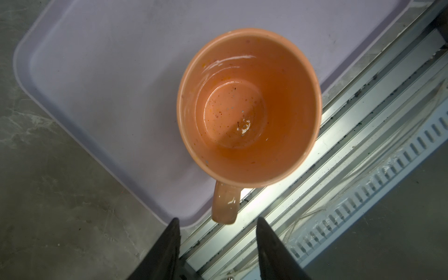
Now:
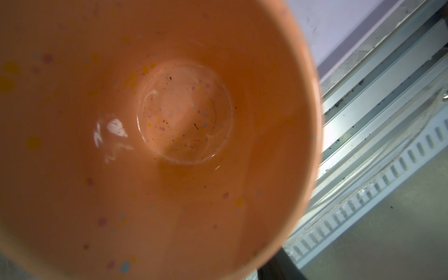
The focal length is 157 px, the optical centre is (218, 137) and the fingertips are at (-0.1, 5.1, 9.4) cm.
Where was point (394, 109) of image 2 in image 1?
[406, 97]
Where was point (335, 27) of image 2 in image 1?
[349, 39]
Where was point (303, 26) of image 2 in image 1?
[326, 40]
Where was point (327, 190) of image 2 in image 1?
[354, 165]
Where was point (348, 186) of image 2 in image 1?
[373, 161]
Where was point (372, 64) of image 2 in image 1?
[382, 63]
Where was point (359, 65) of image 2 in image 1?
[371, 64]
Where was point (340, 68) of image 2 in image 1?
[356, 66]
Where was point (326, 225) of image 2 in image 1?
[356, 197]
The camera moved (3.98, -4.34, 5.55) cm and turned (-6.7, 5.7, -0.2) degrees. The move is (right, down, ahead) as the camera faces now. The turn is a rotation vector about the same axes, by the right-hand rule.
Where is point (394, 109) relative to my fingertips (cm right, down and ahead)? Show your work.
In image 1: (406, 97)
Lens distortion: small
Without the rotation = (406, 97) rotated by (6.7, -5.7, 0.2) degrees = (378, 83)
Disparity in y = 83 - 109 = -26 px
Pixels from centre = 83 - 137 = -54 px
Depth = (focal length * move down - pixels from centre * move ahead) / disparity = (157 * (-4.34) - (-54) * 5.55) / (-26) = (-681.38 - (-299.7)) / (-26) = -381.68 / (-26) = 14.7 cm
Right of the camera ≈ 16.5 cm
Down from the camera ≈ -2.4 cm
From the fingertips = (right, down, depth) - fingertips = (16.5, -2.4, 14.7) - (-0.1, 5.1, 9.4) = (16.6, -7.5, 5.3) cm
Between the fingers? no
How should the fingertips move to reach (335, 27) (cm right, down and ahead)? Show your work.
In image 1: (349, 39)
Lens distortion: small
Without the rotation = (349, 39) rotated by (6.7, -5.7, 0.2) degrees = (334, 21)
Disparity in y = 21 - 27 = -6 px, too small to triangulate
Estimated depth ≈ 12.5 cm
Right of the camera ≈ 9.3 cm
Down from the camera ≈ -8.2 cm
From the fingertips = (right, down, depth) - fingertips = (9.3, -8.2, 12.5) - (-0.1, 5.1, 9.4) = (9.4, -13.3, 3.1) cm
Between the fingers? no
